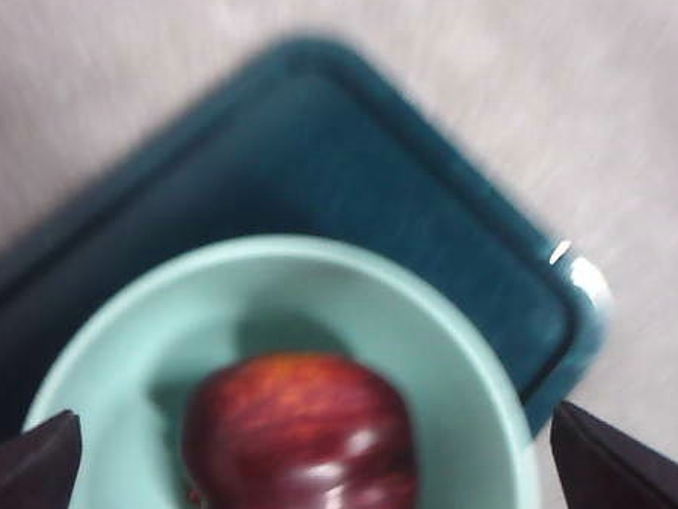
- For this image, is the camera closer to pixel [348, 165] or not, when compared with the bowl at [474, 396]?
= Nope.
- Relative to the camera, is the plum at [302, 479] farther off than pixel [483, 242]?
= Nope.
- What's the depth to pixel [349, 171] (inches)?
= 9.7
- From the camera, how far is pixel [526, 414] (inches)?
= 9.2
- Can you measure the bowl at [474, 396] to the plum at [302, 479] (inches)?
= 2.1
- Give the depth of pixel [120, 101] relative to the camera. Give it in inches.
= 9.3
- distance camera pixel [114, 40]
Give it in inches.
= 9.5
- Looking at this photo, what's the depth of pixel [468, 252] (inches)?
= 9.8
